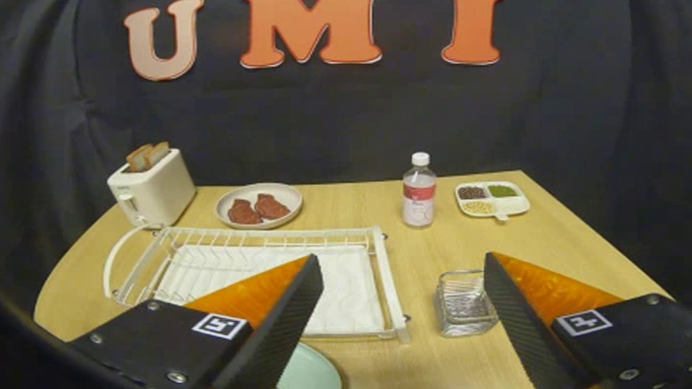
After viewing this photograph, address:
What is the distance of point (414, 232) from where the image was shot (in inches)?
24.34

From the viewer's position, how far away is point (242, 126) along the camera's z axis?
0.825 m

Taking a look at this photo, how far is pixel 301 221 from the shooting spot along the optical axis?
686 mm

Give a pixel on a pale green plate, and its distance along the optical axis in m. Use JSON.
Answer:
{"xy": [311, 379], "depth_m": 0.331}

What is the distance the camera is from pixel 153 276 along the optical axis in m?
0.522

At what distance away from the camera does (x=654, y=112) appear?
21.71 inches

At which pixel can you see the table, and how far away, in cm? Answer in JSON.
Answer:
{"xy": [562, 246], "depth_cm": 51.4}

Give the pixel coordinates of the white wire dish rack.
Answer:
(384, 276)

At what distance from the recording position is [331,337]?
0.415 metres

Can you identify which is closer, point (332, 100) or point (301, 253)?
point (301, 253)

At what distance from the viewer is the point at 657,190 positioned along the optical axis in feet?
1.936

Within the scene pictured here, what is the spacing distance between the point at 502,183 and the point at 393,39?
1.567 ft

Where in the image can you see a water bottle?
(420, 191)

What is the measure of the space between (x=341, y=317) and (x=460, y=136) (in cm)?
60.2

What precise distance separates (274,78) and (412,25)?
0.366 metres

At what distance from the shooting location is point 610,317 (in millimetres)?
63

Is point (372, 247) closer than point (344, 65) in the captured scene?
Yes

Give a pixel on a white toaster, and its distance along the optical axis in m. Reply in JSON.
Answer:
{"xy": [153, 187], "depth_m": 0.597}

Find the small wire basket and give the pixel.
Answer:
[465, 302]

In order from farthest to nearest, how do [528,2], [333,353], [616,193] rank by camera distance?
[616,193] → [528,2] → [333,353]

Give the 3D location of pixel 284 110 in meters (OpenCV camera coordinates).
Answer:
(-0.162, -0.239, 0.788)

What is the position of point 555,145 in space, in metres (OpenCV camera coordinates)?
(0.605, -0.148, 0.785)

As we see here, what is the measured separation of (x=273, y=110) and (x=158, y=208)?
40.0cm
